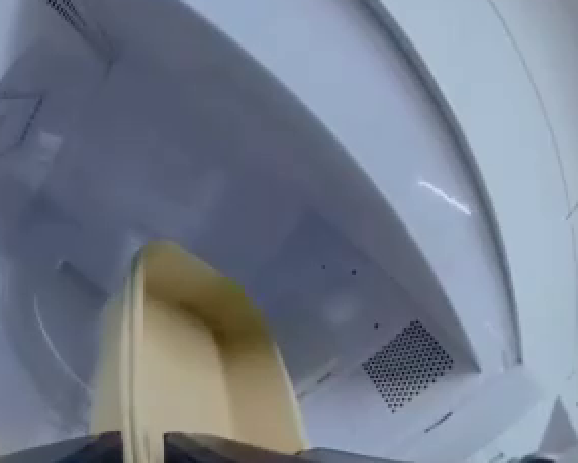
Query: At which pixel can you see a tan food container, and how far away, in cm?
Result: [199, 366], 16.0 cm
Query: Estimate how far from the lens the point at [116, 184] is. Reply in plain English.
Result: Approximately 31.2 cm.
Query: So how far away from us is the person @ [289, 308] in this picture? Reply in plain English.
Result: I can't see the person here.
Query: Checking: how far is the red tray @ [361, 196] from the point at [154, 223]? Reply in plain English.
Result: This photo doesn't show any red tray.
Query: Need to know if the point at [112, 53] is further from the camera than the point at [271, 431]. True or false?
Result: true
